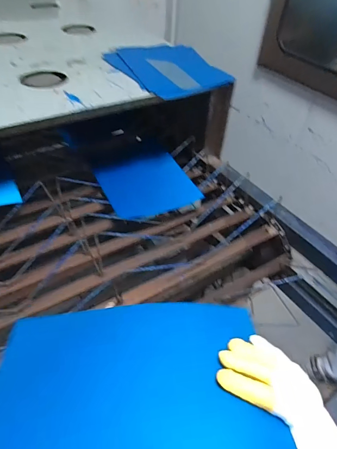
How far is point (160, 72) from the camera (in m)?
0.843
